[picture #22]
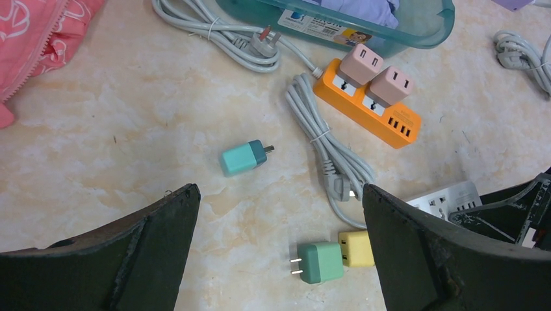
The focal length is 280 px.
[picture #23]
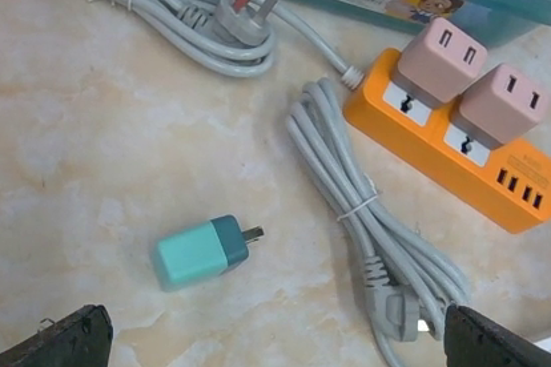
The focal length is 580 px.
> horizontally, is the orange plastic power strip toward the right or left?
right
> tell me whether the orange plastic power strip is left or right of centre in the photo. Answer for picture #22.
right
